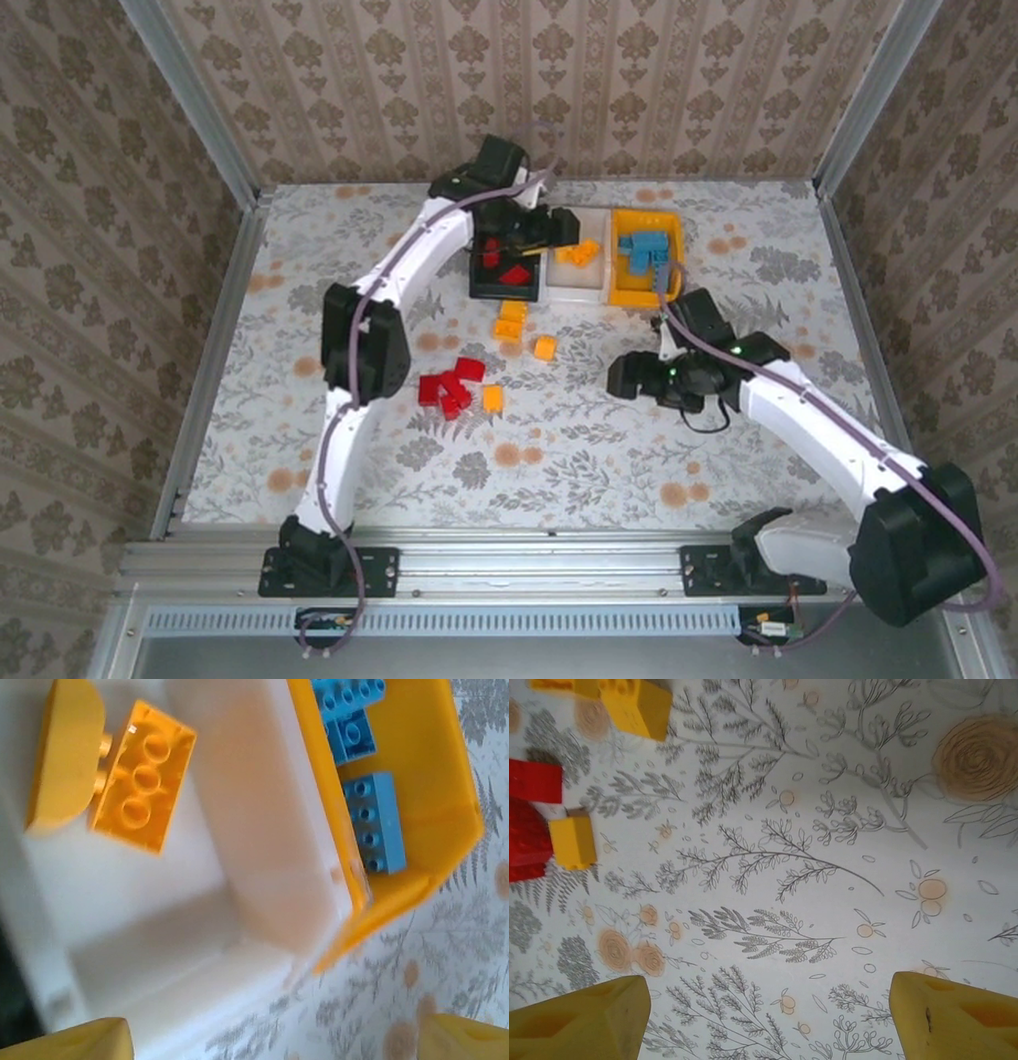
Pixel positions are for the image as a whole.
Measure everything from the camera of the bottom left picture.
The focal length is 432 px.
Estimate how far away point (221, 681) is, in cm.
18.7
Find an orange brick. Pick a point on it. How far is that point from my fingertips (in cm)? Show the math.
Where the fingertips would meet: pixel (275, 1034), depth ≈ 9.4 cm
Orange brick: pixel (143, 777), depth ≈ 19.0 cm
Forward = object depth - fingertip depth = 19.0 - 9.4 = 9.6 cm
Right of the fingertips ≈ -5.7 cm
Down from the fingertips ≈ -7.8 cm
Straight-line distance = √(forward² + right² + down²) = √(9.6² + (-5.7)² + (-7.8)²) = 13.6 cm
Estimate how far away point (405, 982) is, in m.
0.338
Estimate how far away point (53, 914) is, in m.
0.185
